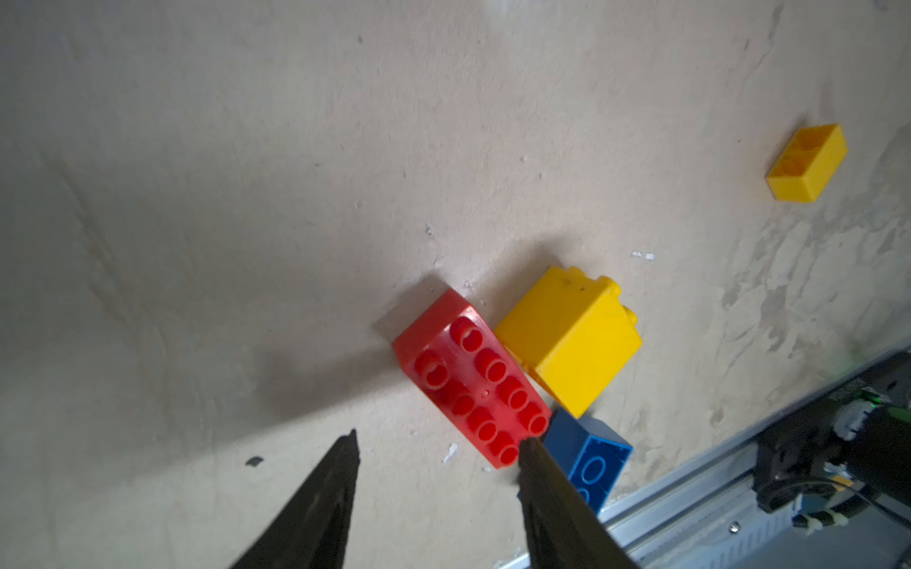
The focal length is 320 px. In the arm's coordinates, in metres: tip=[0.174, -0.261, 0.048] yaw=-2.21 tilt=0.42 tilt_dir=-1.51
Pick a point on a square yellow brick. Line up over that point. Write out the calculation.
Square yellow brick: at (567, 339)
Where the gripper would land: (408, 393)
Offset right in the image ≈ 0.048 m
Offset up in the image ≈ 0.028 m
Image right, in the arm's axes = (cos(yaw), sin(yaw)) = (cos(-2.21), sin(-2.21)) = (-0.597, -0.803)
Image up, in the arm's axes = (-sin(yaw), cos(yaw)) = (0.803, -0.597)
Move = offset right × image right + offset up × image up = 0.048 × (-0.597, -0.803) + 0.028 × (0.803, -0.597) = (-0.006, -0.055) m
Goal = tip + move = (0.174, -0.261) + (-0.006, -0.055) = (0.168, -0.316) m
Length of the move = √((-0.006)² + (-0.055)²) = 0.055 m
Lined up before the move (within 0.02 m)? 0.055 ≥ 0.02, so no
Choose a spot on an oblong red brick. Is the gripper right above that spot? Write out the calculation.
Oblong red brick: at (473, 389)
Where the gripper would land: (408, 393)
Offset right in the image ≈ 0.020 m
Offset up in the image ≈ 0.009 m
Image right, in the arm's axes = (cos(yaw), sin(yaw)) = (cos(-2.21), sin(-2.21)) = (-0.597, -0.803)
Image up, in the arm's axes = (-sin(yaw), cos(yaw)) = (0.803, -0.597)
Move = offset right × image right + offset up × image up = 0.020 × (-0.597, -0.803) + 0.009 × (0.803, -0.597) = (-0.005, -0.021) m
Goal = tip + move = (0.174, -0.261) + (-0.005, -0.021) = (0.169, -0.282) m
Length of the move = √((-0.005)² + (-0.021)²) = 0.022 m
Lined up (within 0.02 m)? 0.022 ≥ 0.02, so no
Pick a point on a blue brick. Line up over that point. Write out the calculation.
Blue brick: at (591, 458)
Where the gripper would land: (408, 393)
Offset right in the image ≈ 0.077 m
Offset up in the image ≈ -0.034 m
Image right, in the arm's axes = (cos(yaw), sin(yaw)) = (cos(-2.21), sin(-2.21)) = (-0.597, -0.803)
Image up, in the arm's axes = (-sin(yaw), cos(yaw)) = (0.803, -0.597)
Move = offset right × image right + offset up × image up = 0.077 × (-0.597, -0.803) + (-0.034) × (0.803, -0.597) = (-0.073, -0.042) m
Goal = tip + move = (0.174, -0.261) + (-0.073, -0.042) = (0.101, -0.303) m
Length of the move = √((-0.073)² + (-0.042)²) = 0.084 m
Lined up before the move (within 0.02 m)? 0.084 ≥ 0.02, so no
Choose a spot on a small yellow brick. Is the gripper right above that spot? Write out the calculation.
Small yellow brick: at (808, 162)
Where the gripper would land: (408, 393)
Offset right in the image ≈ 0.200 m
Offset up in the image ≈ 0.088 m
Image right, in the arm's axes = (cos(yaw), sin(yaw)) = (cos(-2.21), sin(-2.21)) = (-0.597, -0.803)
Image up, in the arm's axes = (-sin(yaw), cos(yaw)) = (0.803, -0.597)
Move = offset right × image right + offset up × image up = 0.200 × (-0.597, -0.803) + 0.088 × (0.803, -0.597) = (-0.049, -0.213) m
Goal = tip + move = (0.174, -0.261) + (-0.049, -0.213) = (0.125, -0.474) m
Length of the move = √((-0.049)² + (-0.213)²) = 0.219 m
Lined up (within 0.02 m)? 0.219 ≥ 0.02, so no
